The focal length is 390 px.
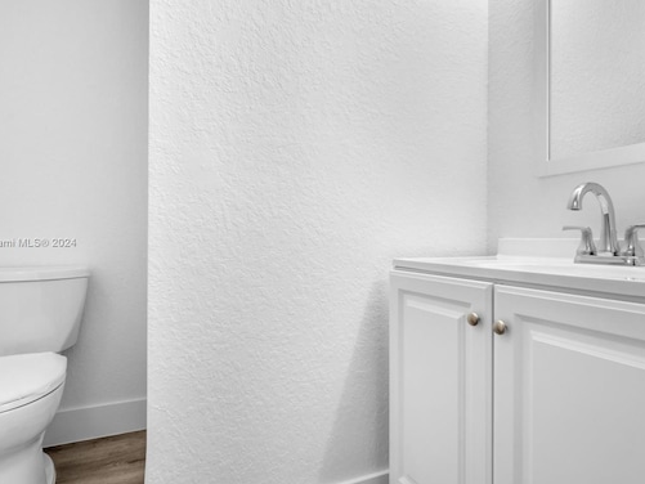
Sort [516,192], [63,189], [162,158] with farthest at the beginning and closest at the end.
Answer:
[63,189] > [516,192] > [162,158]

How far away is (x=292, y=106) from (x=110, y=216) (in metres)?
1.08

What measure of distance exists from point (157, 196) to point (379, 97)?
2.39ft

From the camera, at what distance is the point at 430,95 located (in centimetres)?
131

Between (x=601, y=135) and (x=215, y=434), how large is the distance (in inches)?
52.5

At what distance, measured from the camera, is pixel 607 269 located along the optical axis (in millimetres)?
880

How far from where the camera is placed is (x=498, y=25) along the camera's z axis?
1.38m

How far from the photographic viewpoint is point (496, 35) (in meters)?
1.39

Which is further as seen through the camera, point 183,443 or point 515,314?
point 183,443

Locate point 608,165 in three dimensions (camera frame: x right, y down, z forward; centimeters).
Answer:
(77, -21, 104)

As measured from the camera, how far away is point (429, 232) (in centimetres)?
129

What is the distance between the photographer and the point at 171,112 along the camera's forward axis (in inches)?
37.9

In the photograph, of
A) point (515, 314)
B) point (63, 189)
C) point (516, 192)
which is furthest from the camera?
point (63, 189)

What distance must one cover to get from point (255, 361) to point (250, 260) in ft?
0.90

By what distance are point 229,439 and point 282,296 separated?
1.31 feet

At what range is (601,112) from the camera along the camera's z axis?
1.09m

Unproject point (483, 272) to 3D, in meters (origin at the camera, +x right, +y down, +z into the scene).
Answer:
(0.35, 0.07, 0.85)

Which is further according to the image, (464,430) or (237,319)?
(237,319)

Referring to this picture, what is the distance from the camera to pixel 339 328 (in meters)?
1.15

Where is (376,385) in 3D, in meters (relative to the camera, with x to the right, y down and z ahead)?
(0.17, 0.45, 1.21)

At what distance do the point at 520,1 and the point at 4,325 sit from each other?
2121mm

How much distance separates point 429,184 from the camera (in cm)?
130

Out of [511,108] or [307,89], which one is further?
[511,108]
